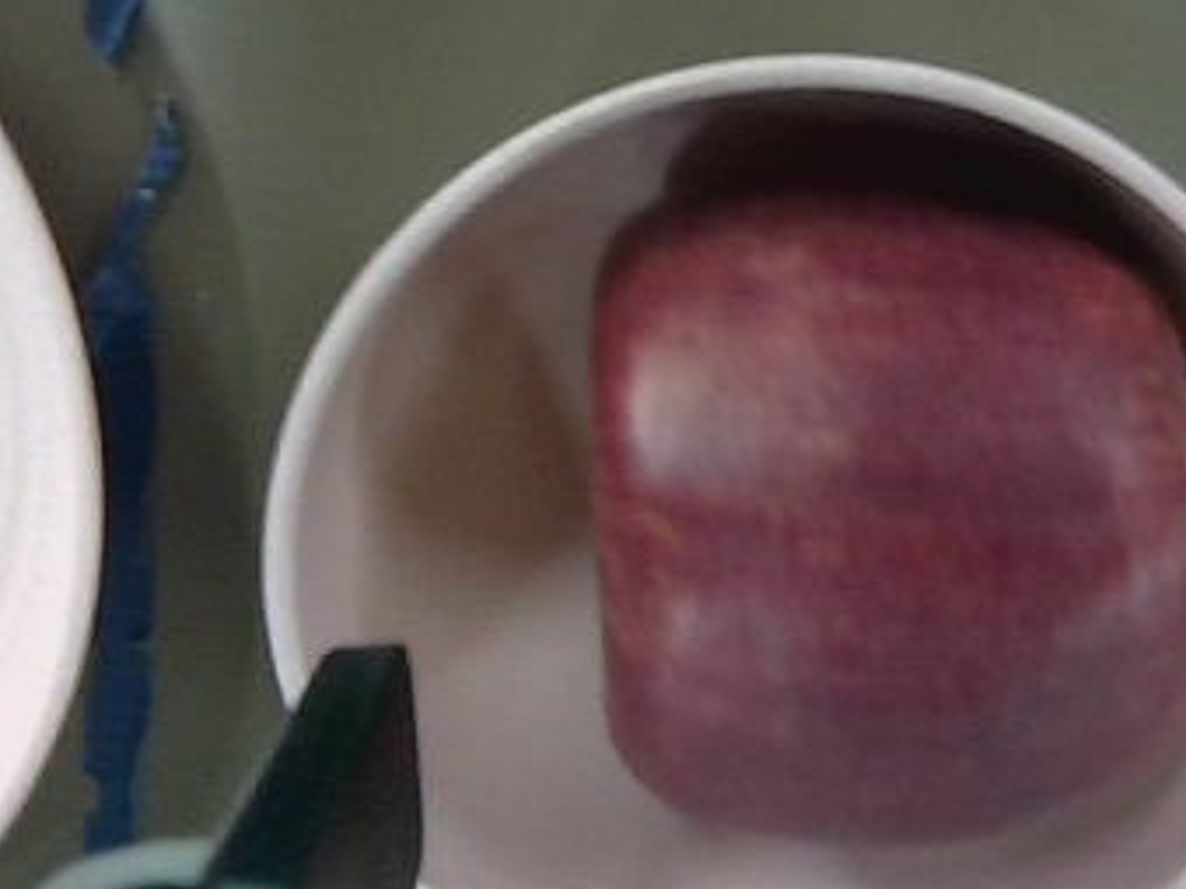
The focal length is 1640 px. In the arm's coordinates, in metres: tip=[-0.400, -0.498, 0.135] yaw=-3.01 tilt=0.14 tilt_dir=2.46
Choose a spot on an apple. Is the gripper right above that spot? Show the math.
Apple: at (900, 484)
Where the gripper would land: (857, 530)
Gap right in the picture ~ 0.005 m
Gap up in the picture ~ 0.004 m
Picture right, in the arm's axes = (cos(yaw), sin(yaw)) = (cos(-3.01), sin(-3.01)) = (-0.991, -0.131)
Picture up, in the arm's axes = (-sin(yaw), cos(yaw)) = (0.131, -0.991)
Move = gap right * picture right + gap up * picture up = 0.005 * (-0.991, -0.131) + 0.004 * (0.131, -0.991) = (-0.004, -0.005) m
Target = tip + move = (-0.400, -0.498) + (-0.004, -0.005) = (-0.404, -0.503) m
Distance to move = sqrt((-0.004)**2 + (-0.005)**2) = 0.006 m
Lined up (within 0.02 m)? 0.006 < 0.02, so yes
